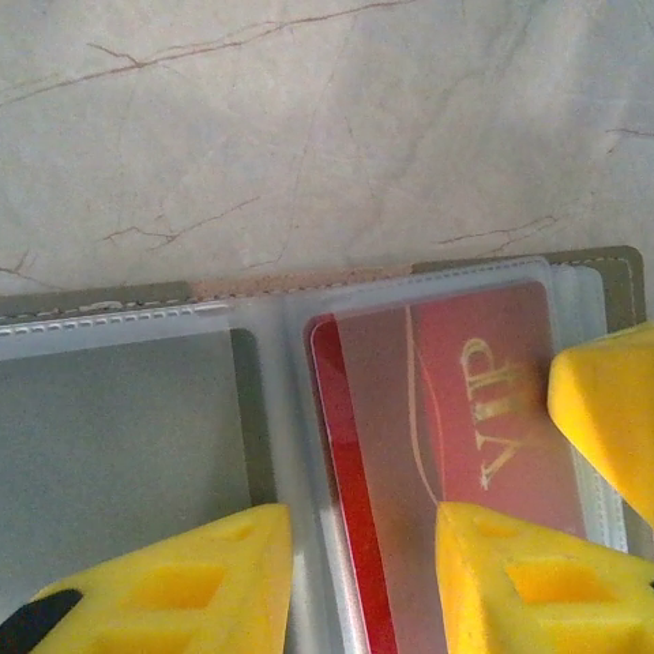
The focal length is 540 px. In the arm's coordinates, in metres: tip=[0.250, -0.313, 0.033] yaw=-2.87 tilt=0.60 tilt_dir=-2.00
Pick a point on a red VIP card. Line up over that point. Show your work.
Red VIP card: pixel (431, 387)
Where the gripper would land: (354, 523)
Error right in the picture ≈ 0.016 m
Error up in the picture ≈ 0.024 m
Picture right, in the arm's axes = (cos(yaw), sin(yaw)) = (cos(-2.87), sin(-2.87)) = (-0.963, -0.268)
Picture up, in the arm's axes = (-sin(yaw), cos(yaw)) = (0.268, -0.963)
Move = error right * picture right + error up * picture up = 0.016 * (-0.963, -0.268) + 0.024 * (0.268, -0.963) = (-0.009, -0.027) m
Target = tip + move = (0.250, -0.313) + (-0.009, -0.027) = (0.241, -0.340) m
Distance to move = sqrt((-0.009)^2 + (-0.027)^2) = 0.028 m
Already lined up (within 0.02 m)? 0.028 >= 0.02, so no
